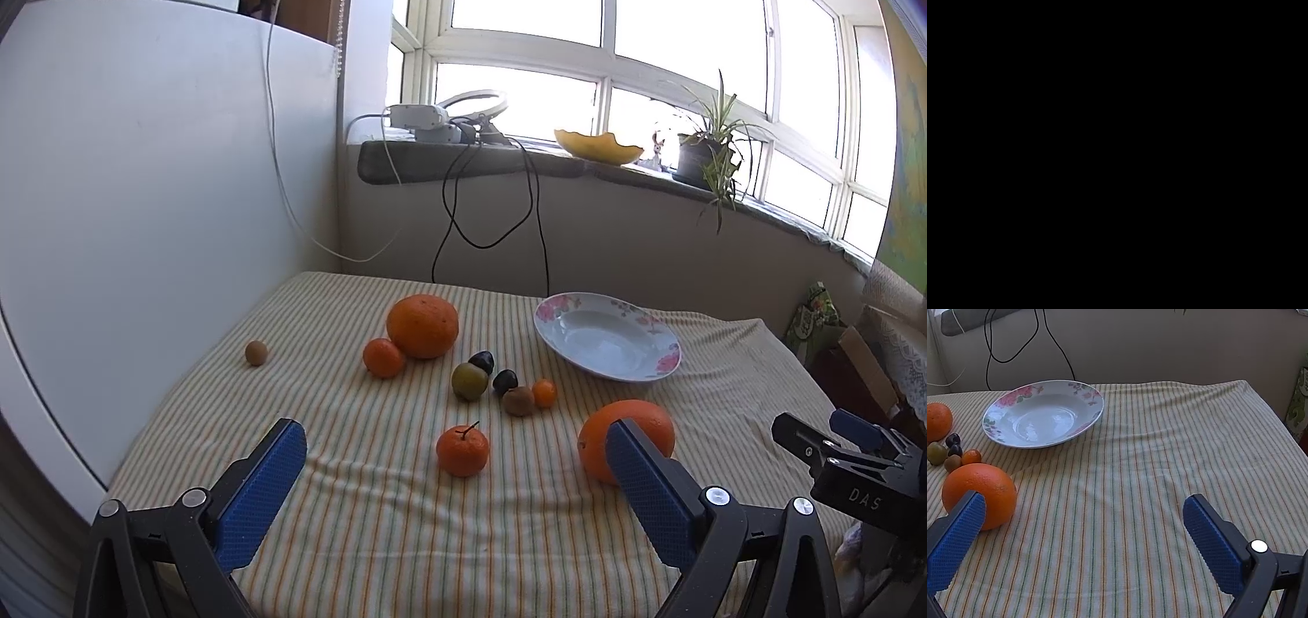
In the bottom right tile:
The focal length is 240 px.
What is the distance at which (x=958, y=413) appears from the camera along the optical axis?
0.361 m

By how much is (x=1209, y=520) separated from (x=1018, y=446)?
222mm

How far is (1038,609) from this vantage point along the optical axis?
6.01 inches

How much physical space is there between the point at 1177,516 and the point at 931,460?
315mm

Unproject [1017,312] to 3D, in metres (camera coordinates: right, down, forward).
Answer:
(-0.240, -0.369, 0.464)

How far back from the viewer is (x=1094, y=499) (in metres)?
0.236

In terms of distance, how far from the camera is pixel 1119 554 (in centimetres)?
19.3

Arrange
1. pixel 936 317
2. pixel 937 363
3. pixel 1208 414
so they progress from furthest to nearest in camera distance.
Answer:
1. pixel 937 363
2. pixel 936 317
3. pixel 1208 414

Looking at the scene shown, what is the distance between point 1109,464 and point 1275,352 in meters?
0.642

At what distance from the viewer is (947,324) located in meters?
0.454

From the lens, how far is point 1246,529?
20.2 cm

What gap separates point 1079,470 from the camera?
268 mm

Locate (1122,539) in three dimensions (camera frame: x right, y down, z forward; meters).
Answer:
(0.006, 0.067, 0.205)

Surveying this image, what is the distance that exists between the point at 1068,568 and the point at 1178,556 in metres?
0.091

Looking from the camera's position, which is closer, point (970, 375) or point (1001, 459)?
point (1001, 459)

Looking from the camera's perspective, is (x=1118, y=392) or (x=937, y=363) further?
(x=937, y=363)

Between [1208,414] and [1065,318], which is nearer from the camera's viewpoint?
[1208,414]

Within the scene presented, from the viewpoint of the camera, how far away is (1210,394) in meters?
0.380

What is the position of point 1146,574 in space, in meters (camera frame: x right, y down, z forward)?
(0.026, 0.091, 0.179)

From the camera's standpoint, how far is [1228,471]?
260 mm

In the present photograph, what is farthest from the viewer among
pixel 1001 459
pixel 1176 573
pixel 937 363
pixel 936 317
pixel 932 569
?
pixel 937 363

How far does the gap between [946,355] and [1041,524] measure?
0.648 meters

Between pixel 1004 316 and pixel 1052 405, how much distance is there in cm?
34.3
